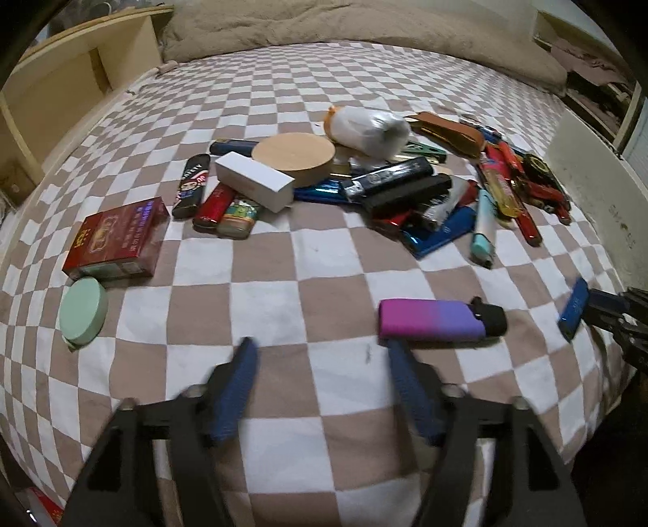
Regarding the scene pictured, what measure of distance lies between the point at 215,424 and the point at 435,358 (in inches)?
4.33

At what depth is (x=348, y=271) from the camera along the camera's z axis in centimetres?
14.8

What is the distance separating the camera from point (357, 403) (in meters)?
0.106

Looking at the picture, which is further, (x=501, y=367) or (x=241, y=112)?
(x=241, y=112)

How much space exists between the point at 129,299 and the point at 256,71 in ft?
1.765

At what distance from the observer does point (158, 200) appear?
145 millimetres

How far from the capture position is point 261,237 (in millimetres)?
159

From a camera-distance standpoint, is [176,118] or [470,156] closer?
[470,156]

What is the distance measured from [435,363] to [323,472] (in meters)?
0.079

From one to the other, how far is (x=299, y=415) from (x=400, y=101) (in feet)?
1.309

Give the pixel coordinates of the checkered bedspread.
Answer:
(267, 307)

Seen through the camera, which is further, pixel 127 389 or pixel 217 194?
pixel 217 194

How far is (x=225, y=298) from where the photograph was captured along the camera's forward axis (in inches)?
5.27

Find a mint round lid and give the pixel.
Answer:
(82, 310)

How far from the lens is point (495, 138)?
0.829 ft

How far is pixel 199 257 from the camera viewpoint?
5.82 inches

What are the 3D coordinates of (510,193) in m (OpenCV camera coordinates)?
(0.177, -0.080, 0.174)

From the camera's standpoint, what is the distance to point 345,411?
104 mm

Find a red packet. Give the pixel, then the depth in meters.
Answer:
(118, 239), 0.125 meters

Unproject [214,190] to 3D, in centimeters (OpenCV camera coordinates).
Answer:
(-8.3, -6.8, 17.3)

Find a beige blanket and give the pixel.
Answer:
(344, 20)

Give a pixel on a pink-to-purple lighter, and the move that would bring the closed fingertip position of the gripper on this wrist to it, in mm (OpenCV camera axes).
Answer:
[433,324], offset (58, -11, -13)
